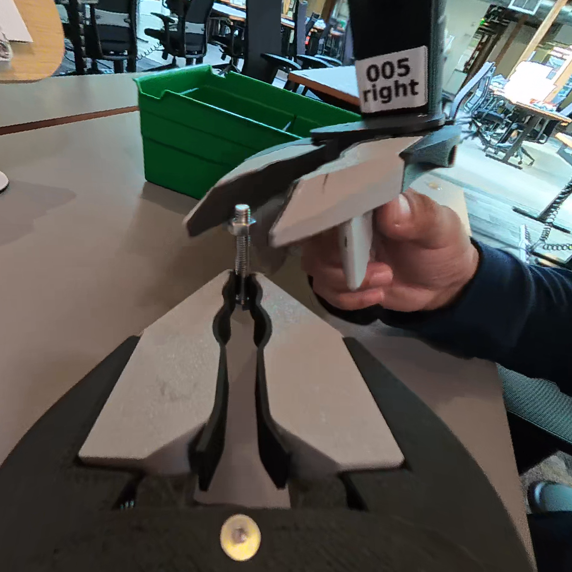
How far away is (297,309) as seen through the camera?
0.108 meters

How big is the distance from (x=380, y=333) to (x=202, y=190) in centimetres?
24.5

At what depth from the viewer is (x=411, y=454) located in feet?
0.220

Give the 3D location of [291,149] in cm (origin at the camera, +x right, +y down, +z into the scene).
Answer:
(0.1, -7.4, 18.8)

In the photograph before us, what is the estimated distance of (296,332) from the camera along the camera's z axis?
98 mm

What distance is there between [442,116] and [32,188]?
34.9 centimetres

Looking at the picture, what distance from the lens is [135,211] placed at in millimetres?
331

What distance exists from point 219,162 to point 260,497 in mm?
306

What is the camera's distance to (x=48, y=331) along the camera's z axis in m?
0.196

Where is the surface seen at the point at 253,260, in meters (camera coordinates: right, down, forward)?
(-0.034, -0.024, 0.334)

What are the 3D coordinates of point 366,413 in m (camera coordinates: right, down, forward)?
(0.017, 0.028, 0.075)

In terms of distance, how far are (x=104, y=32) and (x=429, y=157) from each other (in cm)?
324.0

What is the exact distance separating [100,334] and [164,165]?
0.753 feet

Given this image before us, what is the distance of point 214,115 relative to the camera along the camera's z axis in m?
0.320

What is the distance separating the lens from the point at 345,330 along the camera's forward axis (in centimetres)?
29.3

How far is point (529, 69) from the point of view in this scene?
5.633 meters

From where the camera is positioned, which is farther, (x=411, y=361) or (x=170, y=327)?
(x=411, y=361)

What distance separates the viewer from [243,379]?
0.721ft

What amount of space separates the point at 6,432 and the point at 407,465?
186 millimetres
